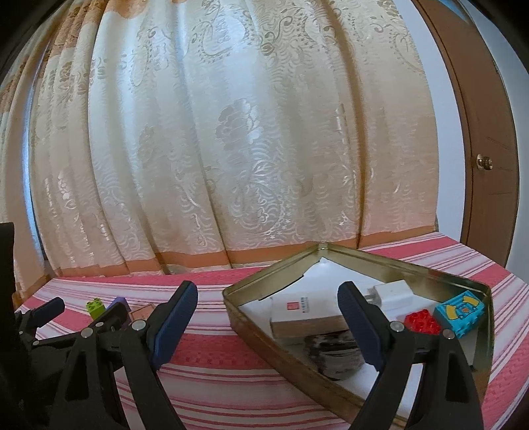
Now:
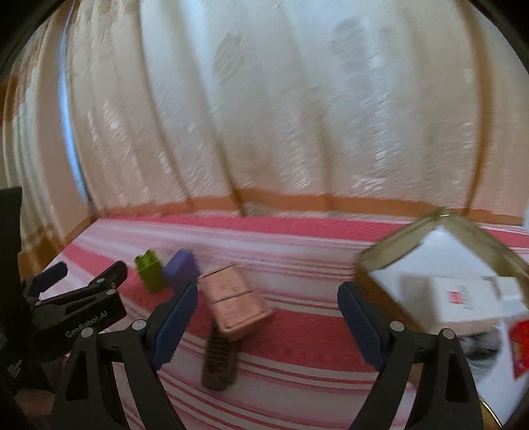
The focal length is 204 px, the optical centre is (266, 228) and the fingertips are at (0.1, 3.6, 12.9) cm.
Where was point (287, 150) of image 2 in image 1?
[188, 220]
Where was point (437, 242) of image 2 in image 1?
[321, 271]
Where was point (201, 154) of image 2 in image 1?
[130, 225]
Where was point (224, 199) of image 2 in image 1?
[150, 261]
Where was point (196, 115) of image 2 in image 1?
[126, 194]
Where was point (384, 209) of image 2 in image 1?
[275, 255]
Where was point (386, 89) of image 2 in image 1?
[258, 159]
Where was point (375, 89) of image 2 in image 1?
[249, 161]
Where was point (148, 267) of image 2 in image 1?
[97, 309]
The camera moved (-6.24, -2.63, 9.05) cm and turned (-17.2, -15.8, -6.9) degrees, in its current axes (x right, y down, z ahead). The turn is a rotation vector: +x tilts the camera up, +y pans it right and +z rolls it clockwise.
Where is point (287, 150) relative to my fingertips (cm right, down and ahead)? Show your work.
In image 1: (188, 220)
Lens distortion: too large to triangulate
Estimated depth ≈ 26.7 cm
Right of the camera ≈ 2.8 cm
Down from the camera ≈ -10.7 cm
Offset = (right, down, depth) − fingertips = (2.8, -10.7, 26.7) − (0.1, 3.6, 12.9) = (2.7, -14.3, 13.8) cm
Between the fingers? no
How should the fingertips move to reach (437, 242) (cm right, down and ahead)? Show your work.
In image 1: (321, 271)
Lens distortion: too large to triangulate
Estimated depth ≈ 20.3 cm
Right of the camera ≈ 23.1 cm
Down from the camera ≈ 2.0 cm
Offset = (right, down, depth) − fingertips = (23.1, 2.0, 20.3) − (0.1, 3.6, 12.9) = (23.0, -1.6, 7.4) cm
Between the fingers? no
